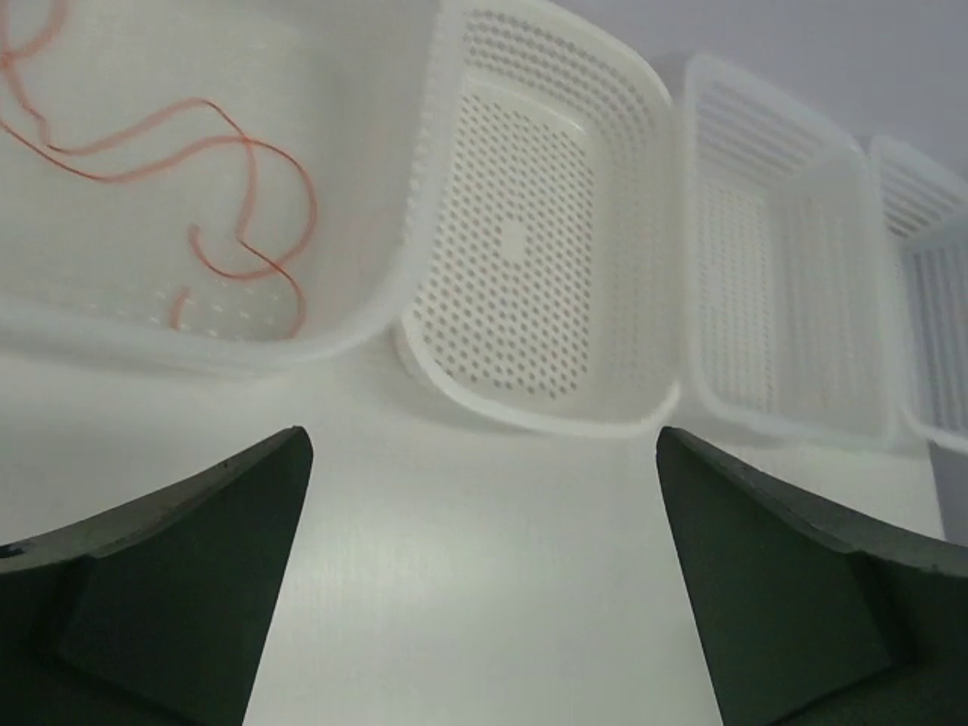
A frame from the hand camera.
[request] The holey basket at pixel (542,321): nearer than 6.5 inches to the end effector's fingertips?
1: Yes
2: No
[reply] 2
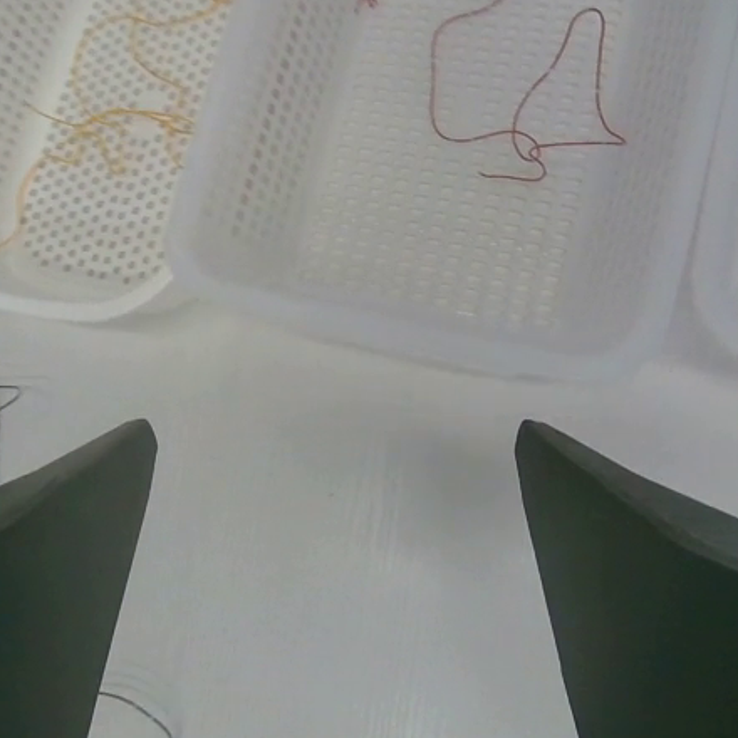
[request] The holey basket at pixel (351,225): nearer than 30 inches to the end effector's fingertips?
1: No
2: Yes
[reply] 2
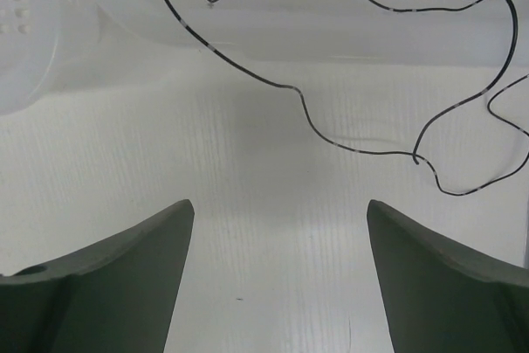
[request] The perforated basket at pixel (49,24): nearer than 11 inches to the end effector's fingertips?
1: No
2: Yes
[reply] 2
